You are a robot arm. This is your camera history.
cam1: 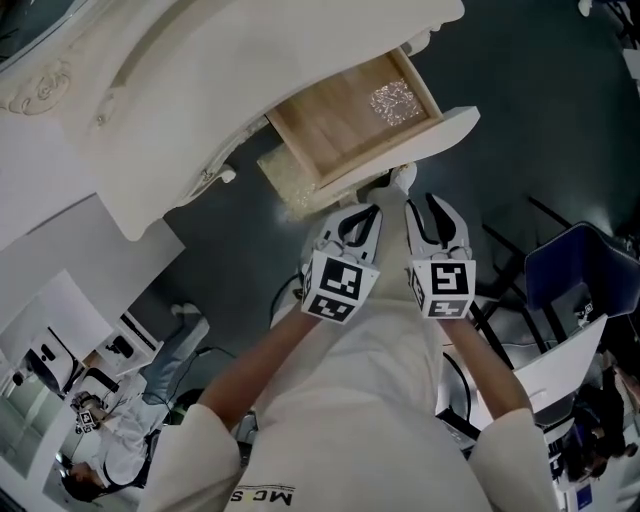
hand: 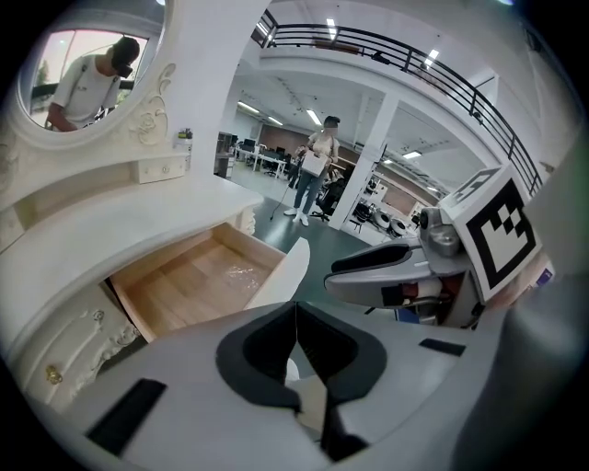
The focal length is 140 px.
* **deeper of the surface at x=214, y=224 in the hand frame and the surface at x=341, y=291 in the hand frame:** the surface at x=214, y=224 in the hand frame
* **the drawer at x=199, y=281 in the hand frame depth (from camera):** 286 millimeters
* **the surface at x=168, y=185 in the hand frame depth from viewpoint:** 337 millimeters
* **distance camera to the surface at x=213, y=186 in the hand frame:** 427 millimeters
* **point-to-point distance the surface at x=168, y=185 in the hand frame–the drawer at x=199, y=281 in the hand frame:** 322 millimeters
